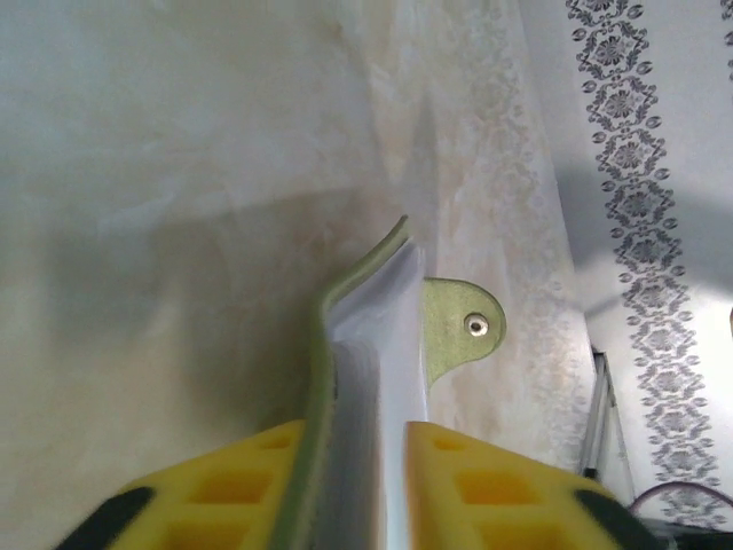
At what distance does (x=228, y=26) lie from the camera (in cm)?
13.2

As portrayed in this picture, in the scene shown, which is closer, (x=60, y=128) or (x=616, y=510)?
(x=616, y=510)

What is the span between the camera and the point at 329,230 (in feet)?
0.520

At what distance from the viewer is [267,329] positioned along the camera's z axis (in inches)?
5.08

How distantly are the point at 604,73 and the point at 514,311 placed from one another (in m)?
0.369

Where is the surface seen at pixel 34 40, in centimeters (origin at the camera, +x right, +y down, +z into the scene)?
(-6.5, -4.8, 8.9)

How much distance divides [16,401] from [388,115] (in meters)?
0.175

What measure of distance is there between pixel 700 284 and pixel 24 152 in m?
0.650

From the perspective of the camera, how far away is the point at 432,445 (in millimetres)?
78

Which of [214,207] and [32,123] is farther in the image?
[214,207]

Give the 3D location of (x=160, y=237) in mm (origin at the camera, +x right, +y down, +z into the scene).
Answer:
(-47, -10, 106)

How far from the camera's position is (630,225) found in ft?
1.800

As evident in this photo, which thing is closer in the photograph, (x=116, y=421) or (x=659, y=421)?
(x=116, y=421)

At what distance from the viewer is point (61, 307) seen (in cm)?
8.7

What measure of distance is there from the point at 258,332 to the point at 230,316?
10 mm

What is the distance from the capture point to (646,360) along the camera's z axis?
1.930 ft

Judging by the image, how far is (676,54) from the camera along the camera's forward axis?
477 mm

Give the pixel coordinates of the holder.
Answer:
(367, 344)
